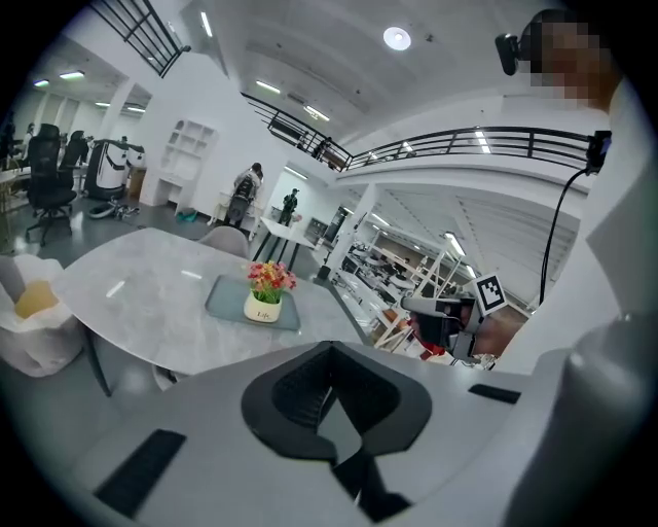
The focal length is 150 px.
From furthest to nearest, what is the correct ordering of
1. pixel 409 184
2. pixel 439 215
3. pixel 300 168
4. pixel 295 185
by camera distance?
pixel 295 185 > pixel 300 168 > pixel 439 215 > pixel 409 184

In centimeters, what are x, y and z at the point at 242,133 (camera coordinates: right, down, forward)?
(-183.8, -278.3, 243.8)

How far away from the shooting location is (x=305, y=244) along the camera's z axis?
212.7 cm

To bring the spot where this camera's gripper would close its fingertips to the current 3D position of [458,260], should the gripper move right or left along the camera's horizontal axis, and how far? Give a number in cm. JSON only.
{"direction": "right", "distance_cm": 178.7}

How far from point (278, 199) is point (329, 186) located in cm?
173.1

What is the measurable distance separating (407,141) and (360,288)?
3460mm

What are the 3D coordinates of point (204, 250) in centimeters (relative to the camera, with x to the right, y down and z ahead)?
(-64.6, -7.4, 67.5)

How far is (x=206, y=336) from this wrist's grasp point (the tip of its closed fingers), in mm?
430

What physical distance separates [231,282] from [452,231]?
450.4 centimetres

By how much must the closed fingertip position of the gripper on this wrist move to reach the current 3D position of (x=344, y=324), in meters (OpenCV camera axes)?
(0.071, 0.248, 0.643)

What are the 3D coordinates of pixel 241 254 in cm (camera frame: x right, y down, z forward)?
(-63.6, -7.4, 103.3)

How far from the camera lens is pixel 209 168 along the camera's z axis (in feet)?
8.160

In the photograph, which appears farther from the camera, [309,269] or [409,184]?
[309,269]

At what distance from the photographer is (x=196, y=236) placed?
2.175m

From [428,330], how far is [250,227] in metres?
3.732

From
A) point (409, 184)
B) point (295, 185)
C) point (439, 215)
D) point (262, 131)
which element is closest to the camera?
point (409, 184)

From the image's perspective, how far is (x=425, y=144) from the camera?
239.1 cm

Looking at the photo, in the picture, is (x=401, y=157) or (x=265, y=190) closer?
(x=401, y=157)

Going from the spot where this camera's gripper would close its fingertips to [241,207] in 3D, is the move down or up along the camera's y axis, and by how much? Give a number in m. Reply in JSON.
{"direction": "up", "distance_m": 1.150}

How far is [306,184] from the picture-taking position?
15.804 ft

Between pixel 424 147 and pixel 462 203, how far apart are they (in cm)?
145.6

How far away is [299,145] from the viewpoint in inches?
162.04

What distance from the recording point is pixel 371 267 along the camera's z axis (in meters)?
2.595

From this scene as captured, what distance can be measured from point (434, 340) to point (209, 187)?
161.88 inches

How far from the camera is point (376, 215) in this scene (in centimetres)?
506.9

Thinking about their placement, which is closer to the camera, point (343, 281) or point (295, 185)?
point (343, 281)

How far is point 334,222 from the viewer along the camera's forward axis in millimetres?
5488
